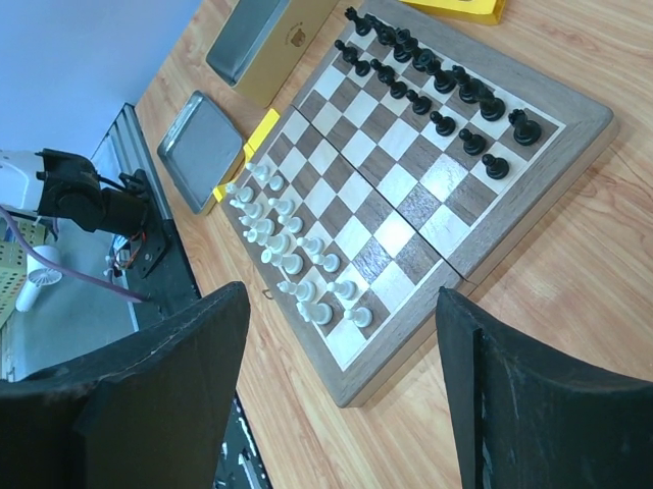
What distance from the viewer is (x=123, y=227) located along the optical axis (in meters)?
0.64

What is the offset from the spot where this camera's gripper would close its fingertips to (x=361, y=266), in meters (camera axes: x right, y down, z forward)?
(0.025, 0.001, 0.212)

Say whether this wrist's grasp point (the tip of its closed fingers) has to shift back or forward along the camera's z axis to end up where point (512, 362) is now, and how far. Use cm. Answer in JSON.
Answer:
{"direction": "back", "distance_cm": 7.1}

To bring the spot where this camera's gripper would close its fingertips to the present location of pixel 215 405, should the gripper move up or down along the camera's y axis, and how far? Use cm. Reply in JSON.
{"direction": "down", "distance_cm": 2.6}

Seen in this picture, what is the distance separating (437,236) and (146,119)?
0.66m

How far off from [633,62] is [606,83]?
0.065ft

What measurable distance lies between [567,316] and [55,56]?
86.3cm

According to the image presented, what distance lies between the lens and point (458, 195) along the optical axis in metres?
0.32

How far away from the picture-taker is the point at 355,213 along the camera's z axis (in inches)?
14.98

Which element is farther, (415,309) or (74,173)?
(74,173)

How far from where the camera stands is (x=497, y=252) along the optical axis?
0.974ft

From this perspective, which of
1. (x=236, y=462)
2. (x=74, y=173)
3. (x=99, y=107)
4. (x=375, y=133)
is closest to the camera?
(x=375, y=133)

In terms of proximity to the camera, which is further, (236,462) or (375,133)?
(236,462)

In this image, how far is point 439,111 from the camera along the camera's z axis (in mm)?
349

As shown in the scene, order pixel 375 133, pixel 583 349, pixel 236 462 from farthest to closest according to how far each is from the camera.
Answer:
1. pixel 236 462
2. pixel 375 133
3. pixel 583 349

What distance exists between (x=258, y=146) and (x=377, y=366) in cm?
29.3

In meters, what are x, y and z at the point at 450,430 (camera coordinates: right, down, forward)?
(0.088, 0.133, 0.306)

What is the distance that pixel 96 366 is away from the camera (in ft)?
0.27

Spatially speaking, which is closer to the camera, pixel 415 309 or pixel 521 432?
pixel 521 432

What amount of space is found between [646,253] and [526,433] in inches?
9.80

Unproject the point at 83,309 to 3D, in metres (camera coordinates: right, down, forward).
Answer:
(-0.400, 0.107, 0.749)

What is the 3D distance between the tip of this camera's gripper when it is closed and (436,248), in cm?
18.8

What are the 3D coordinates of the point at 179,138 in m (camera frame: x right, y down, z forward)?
(-0.223, -0.163, 0.683)

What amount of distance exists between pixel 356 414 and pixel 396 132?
239mm

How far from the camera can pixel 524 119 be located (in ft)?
0.91

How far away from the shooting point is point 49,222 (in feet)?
3.10

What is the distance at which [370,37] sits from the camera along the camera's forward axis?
0.42 meters
